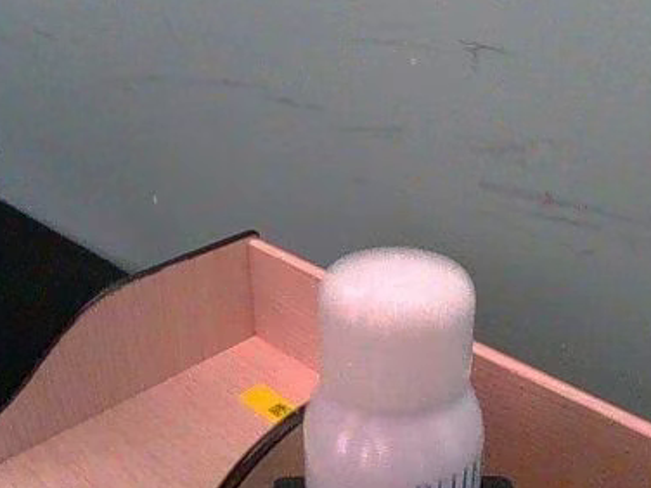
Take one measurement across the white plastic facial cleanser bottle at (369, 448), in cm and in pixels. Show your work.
Physical size ≈ 3.7 cm
Opposite edges: (303, 448), (482, 448)
Size in the image = 482 - 303 = 179 px
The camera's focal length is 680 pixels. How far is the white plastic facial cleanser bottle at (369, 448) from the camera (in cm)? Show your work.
Distance = focal length * physical size / size in the image = 680 * 3.7 / 179 = 14.1 cm
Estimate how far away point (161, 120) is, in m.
0.472
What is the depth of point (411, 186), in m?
0.348
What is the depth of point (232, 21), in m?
0.387
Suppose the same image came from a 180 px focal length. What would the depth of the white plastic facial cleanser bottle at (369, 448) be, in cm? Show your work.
Distance = focal length * physical size / size in the image = 180 * 3.7 / 179 = 3.7 cm
